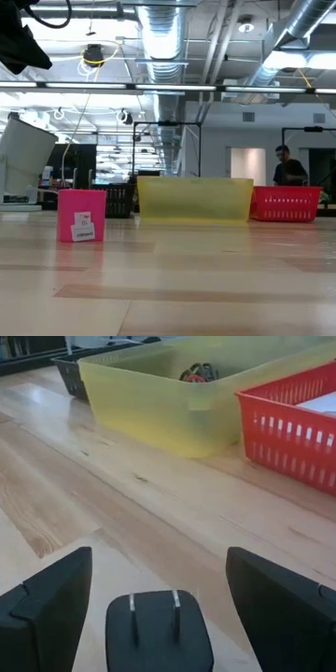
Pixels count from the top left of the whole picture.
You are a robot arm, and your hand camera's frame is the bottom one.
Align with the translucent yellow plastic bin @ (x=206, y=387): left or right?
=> The answer is right.
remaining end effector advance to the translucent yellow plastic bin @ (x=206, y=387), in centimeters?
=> The translucent yellow plastic bin @ (x=206, y=387) is 14.6cm ahead.
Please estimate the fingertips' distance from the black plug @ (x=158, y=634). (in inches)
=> My estimate: 1.1in.
